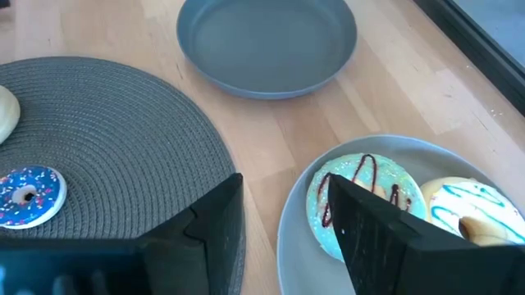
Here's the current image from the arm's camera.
tcp to the donut located at 34,188 along the approach axis, how far
In cm, please. Roughly is fine.
=> 8 cm
Which direction, left or right, aligns the end effector with the donut located at 34,188?
=> left
